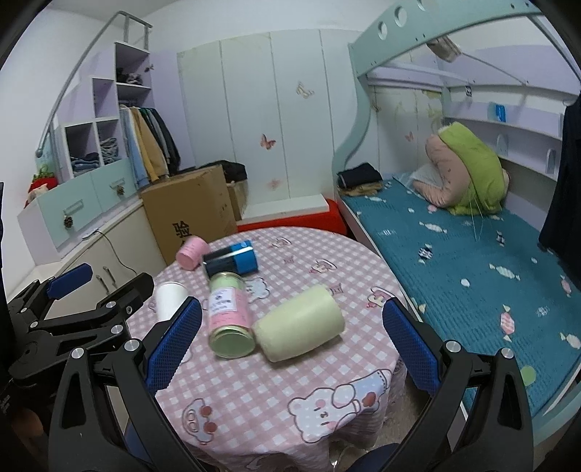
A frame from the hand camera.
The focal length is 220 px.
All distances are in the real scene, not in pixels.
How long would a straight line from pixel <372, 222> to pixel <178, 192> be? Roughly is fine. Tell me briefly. About 1072 mm, straight-line.
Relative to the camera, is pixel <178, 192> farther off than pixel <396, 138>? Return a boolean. False
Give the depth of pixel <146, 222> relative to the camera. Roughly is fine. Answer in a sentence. I'd estimate 1139 mm.
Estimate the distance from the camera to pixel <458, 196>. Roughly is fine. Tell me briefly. Maybe 1086 mm.
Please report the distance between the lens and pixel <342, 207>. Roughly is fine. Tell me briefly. Approximately 1631 mm.
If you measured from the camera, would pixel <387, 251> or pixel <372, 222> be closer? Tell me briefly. Going with pixel <387, 251>.
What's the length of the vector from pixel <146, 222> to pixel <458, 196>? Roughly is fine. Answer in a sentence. They're about 1903 mm apart.
